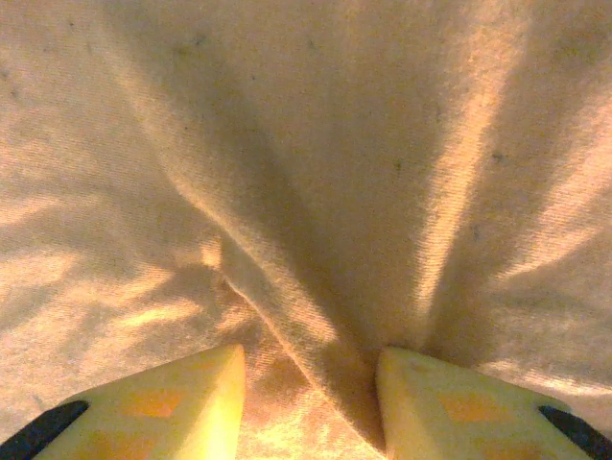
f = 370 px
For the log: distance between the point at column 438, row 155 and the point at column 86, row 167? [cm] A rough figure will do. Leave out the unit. 9
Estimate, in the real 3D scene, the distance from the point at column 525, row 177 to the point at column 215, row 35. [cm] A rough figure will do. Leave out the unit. 8
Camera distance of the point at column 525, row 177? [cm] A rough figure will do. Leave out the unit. 8
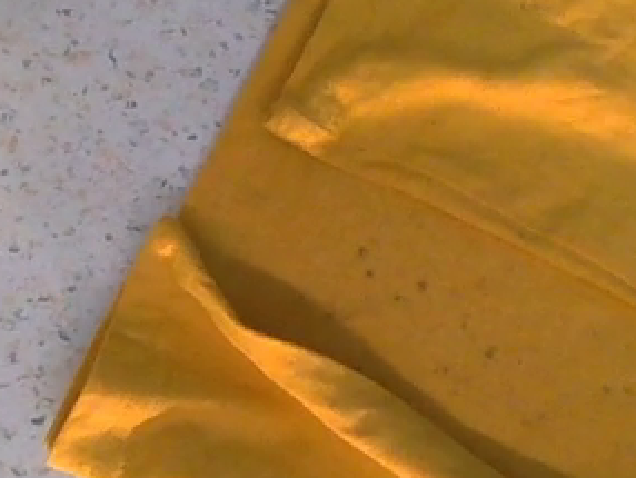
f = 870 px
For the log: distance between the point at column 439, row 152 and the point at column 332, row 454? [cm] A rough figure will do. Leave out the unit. 10
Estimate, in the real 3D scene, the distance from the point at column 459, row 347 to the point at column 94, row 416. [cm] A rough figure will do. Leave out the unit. 11
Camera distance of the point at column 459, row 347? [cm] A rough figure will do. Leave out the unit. 27
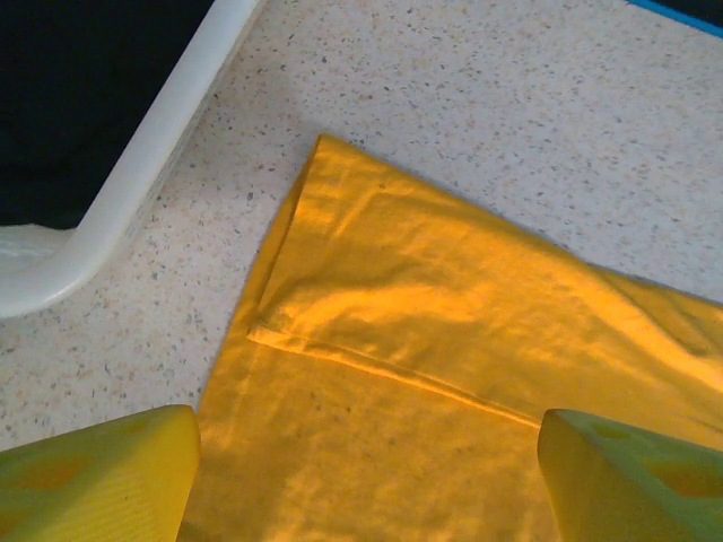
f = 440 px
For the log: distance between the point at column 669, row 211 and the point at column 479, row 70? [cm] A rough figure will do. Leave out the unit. 16
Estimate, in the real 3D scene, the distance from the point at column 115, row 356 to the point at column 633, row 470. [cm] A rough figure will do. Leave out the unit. 24
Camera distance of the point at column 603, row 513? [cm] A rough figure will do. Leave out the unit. 7
